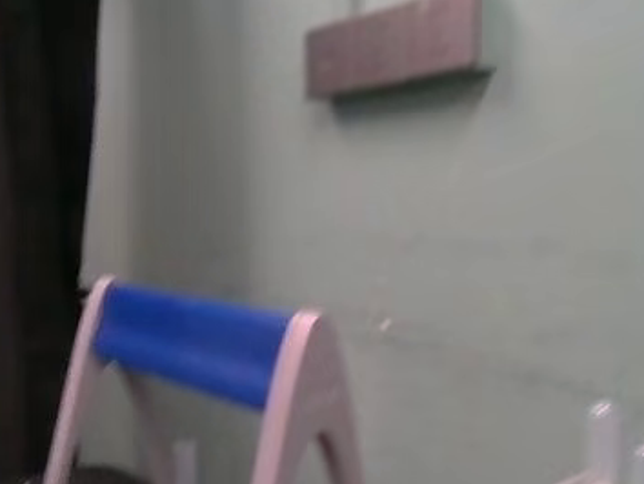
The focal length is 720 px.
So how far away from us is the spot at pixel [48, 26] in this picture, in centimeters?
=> 118.1 centimeters
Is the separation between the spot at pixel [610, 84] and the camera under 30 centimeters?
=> no
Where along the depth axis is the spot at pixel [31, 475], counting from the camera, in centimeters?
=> 94.2 centimeters
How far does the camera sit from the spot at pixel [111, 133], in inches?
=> 56.2 inches
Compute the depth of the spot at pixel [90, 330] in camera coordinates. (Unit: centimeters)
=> 65.1 centimeters
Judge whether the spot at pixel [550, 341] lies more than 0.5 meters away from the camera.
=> yes
